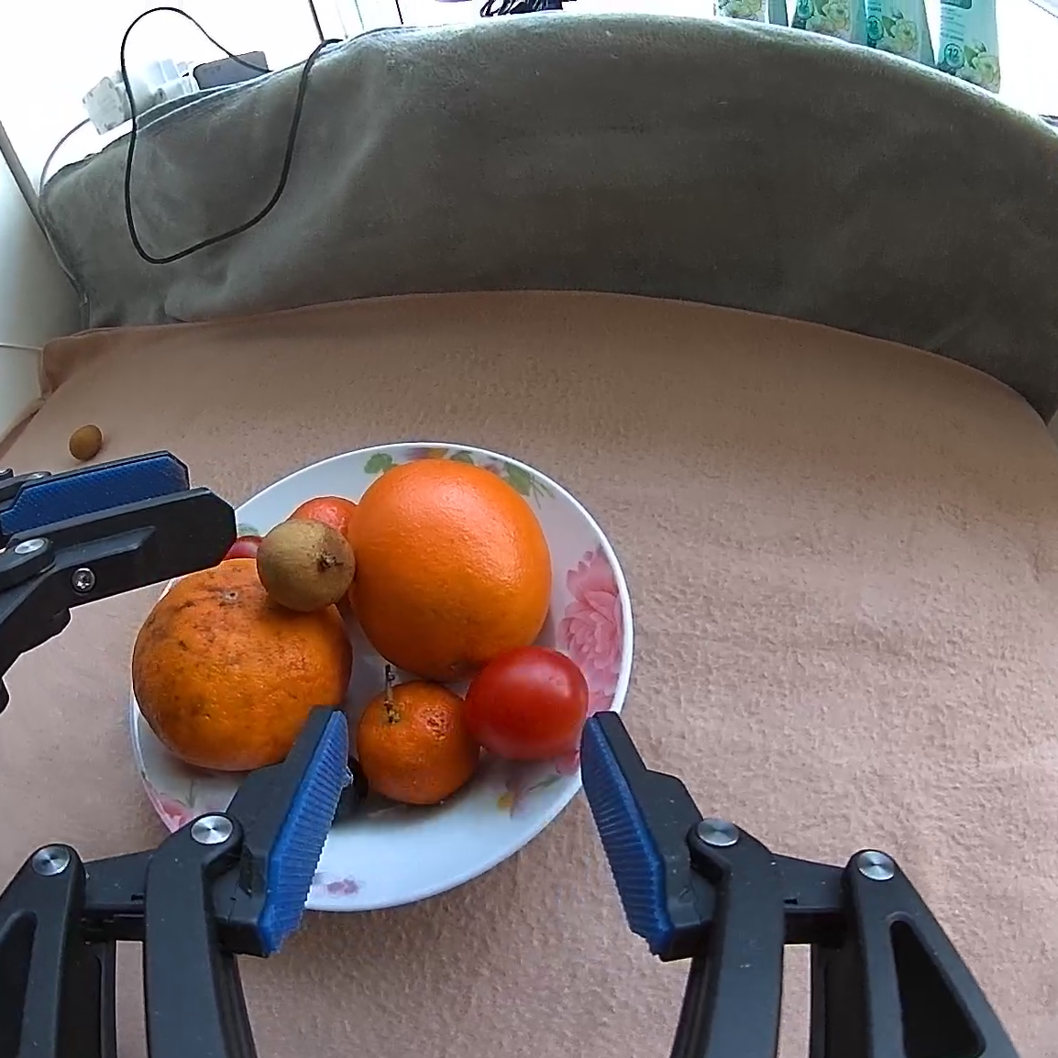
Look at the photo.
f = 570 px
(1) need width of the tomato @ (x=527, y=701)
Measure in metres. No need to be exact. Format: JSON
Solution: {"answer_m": 0.03}
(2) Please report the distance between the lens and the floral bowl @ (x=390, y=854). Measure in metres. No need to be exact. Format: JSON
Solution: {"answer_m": 0.14}
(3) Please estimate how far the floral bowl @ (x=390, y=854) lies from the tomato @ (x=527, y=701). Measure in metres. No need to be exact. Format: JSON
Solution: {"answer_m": 0.06}
